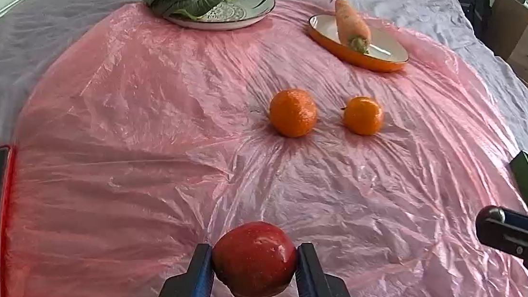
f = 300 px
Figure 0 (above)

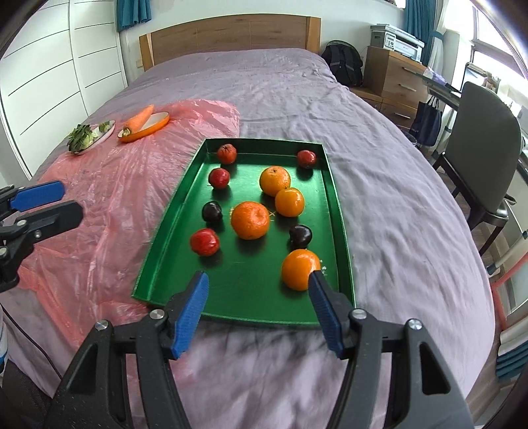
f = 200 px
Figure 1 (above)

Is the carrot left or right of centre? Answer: Left.
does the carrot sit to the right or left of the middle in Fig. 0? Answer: Right.
